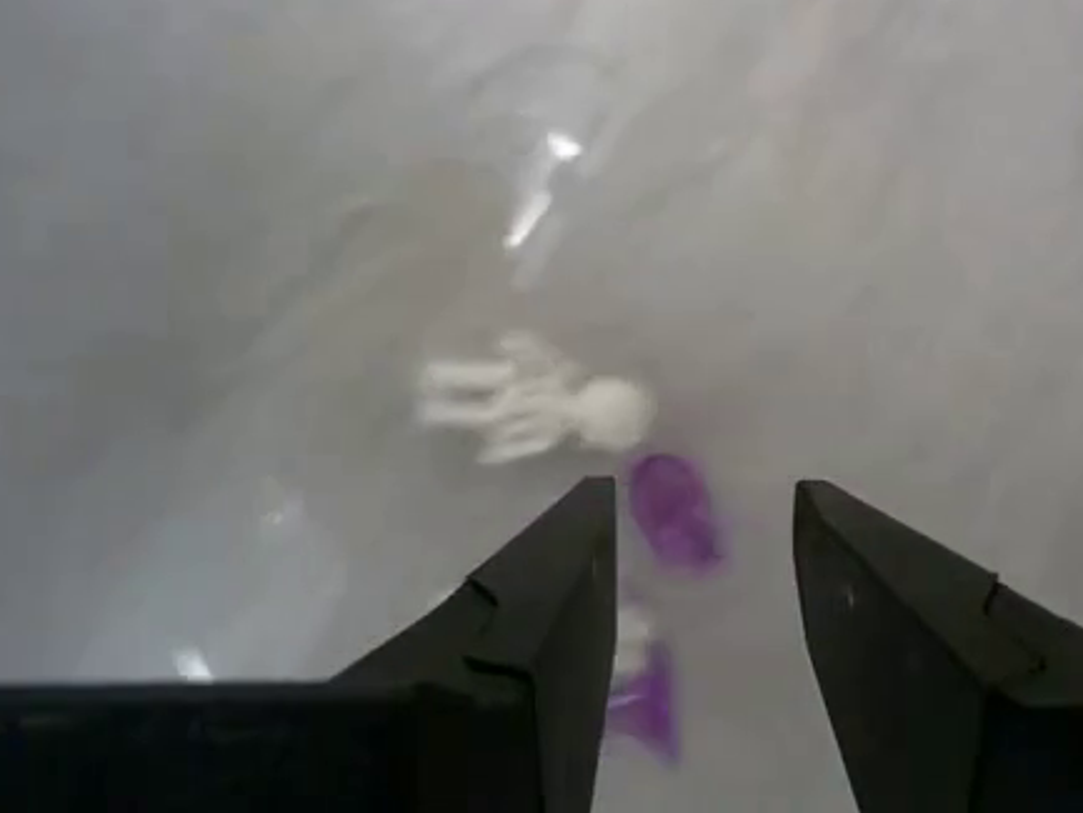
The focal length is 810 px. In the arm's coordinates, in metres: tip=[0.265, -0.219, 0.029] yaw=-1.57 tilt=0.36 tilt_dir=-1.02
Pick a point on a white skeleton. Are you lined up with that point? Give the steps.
White skeleton: at (536, 403)
Where the gripper would land: (637, 456)
Offset right in the image: about -0.018 m
Offset up in the image: about 0.012 m
Image right, in the arm's axes = (cos(yaw), sin(yaw)) = (cos(-1.57), sin(-1.57)) = (0.001, -1.000)
Image up, in the arm's axes = (-sin(yaw), cos(yaw)) = (1.000, 0.001)
Move = offset right * image right + offset up * image up = -0.018 * (0.001, -1.000) + 0.012 * (1.000, 0.001) = (0.012, 0.018) m
New position = tip + move = (0.265, -0.219) + (0.012, 0.018) = (0.277, -0.201) m
Length of the move = sqrt(0.012^2 + 0.018^2) = 0.022 m
Lined up (within 0.02 m)? 0.022 >= 0.02, so no
